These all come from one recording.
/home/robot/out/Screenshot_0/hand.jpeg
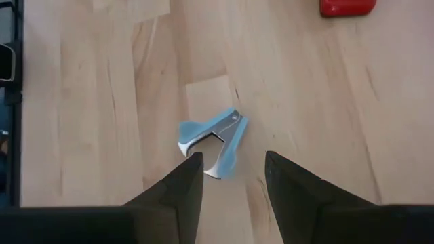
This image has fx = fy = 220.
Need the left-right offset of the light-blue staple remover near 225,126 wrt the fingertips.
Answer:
0.1 inches left
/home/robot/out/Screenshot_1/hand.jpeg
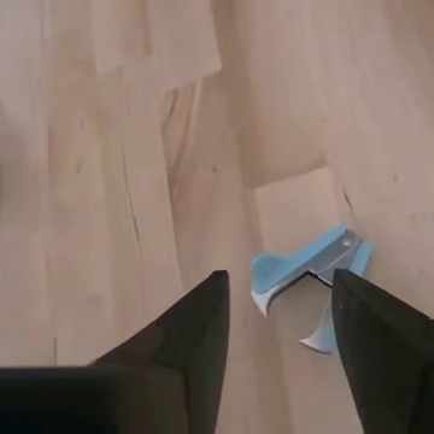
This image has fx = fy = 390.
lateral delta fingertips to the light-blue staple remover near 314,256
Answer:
0.8 inches right
